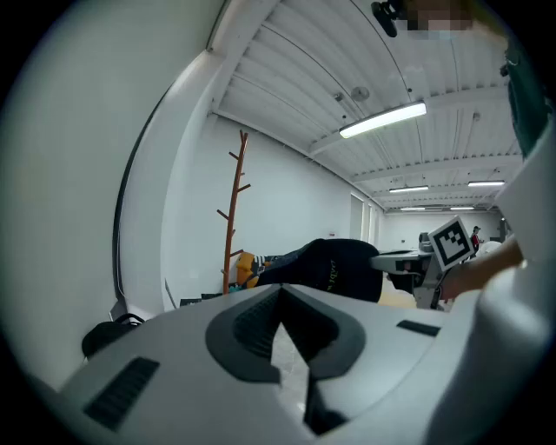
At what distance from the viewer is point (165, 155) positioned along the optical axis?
535mm

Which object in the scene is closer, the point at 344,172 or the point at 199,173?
the point at 199,173

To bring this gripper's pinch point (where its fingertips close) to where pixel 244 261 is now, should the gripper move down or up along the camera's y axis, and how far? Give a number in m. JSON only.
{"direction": "down", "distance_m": 0.453}

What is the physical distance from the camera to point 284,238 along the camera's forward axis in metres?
2.231

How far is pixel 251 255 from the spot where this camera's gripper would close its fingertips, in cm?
179.6

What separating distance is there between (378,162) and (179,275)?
163.51 inches

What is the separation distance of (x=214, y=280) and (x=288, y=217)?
1535 mm

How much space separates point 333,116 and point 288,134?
31.60 inches

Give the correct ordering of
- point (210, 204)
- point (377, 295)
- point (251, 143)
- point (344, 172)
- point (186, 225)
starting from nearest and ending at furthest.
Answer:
1. point (377, 295)
2. point (186, 225)
3. point (210, 204)
4. point (251, 143)
5. point (344, 172)

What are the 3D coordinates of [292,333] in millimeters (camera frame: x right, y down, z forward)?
(11, 88, 86)

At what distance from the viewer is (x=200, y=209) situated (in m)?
1.519

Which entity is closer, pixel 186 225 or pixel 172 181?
pixel 172 181

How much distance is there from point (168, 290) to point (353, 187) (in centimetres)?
435.2

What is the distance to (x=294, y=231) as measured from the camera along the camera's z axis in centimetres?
235.0

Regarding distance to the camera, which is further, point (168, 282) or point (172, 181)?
point (168, 282)

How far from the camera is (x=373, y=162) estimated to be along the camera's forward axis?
7.792 ft

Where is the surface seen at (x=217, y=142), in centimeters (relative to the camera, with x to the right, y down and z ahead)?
(-84.5, -111.9, 156.0)

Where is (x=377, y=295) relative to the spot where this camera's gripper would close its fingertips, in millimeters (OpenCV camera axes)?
(179, 82, 84)

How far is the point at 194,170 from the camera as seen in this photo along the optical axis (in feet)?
4.712

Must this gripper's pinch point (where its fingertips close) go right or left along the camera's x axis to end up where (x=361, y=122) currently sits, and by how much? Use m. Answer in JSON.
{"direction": "right", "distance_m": 0.969}

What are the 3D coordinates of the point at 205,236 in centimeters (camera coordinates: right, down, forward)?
(-94.7, 17.6, 157.0)

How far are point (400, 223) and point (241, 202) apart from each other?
5.980 metres

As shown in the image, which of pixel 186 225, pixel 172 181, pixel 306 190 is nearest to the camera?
pixel 172 181

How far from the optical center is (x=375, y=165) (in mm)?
2488

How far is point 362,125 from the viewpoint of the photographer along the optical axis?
119.0 cm

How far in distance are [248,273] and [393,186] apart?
4.561m

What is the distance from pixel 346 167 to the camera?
2889mm
